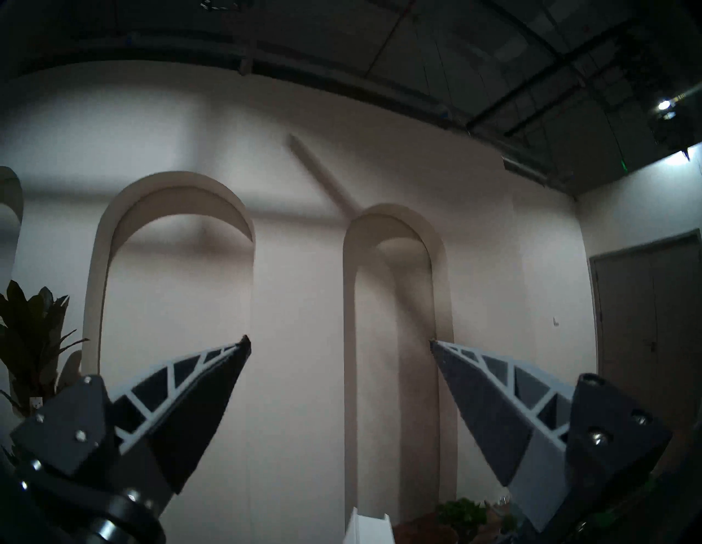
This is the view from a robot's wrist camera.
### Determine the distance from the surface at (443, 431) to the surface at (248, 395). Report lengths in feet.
4.4 ft

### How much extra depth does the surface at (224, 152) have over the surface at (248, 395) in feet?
0.6 ft

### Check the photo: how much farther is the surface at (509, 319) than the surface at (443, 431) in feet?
0.9 ft

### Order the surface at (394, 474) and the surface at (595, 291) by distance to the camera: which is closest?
the surface at (394, 474)

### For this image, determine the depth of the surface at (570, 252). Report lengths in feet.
9.8 ft

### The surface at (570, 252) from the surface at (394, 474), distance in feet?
10.7 ft

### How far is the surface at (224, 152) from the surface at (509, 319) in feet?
7.6 ft

